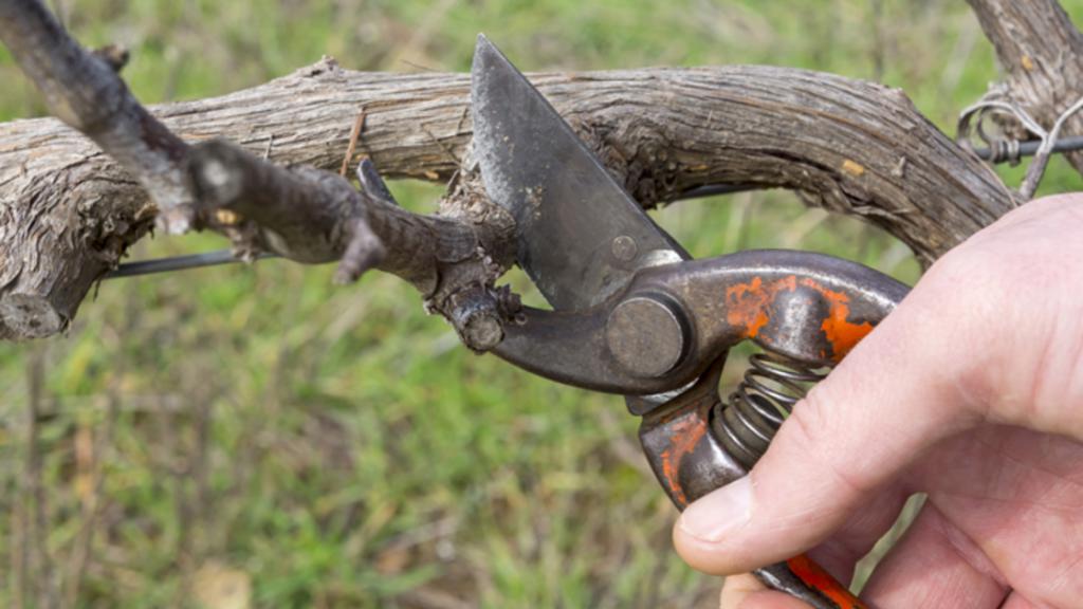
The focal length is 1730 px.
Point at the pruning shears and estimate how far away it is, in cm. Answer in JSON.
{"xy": [662, 309], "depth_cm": 32.9}
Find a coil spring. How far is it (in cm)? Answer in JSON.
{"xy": [762, 404], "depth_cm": 34.1}
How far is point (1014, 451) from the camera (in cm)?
37.3
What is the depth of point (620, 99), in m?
0.360
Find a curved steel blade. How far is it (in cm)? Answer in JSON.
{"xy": [556, 191], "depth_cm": 34.2}
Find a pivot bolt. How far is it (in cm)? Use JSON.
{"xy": [646, 335], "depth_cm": 33.1}
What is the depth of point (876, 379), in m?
0.315
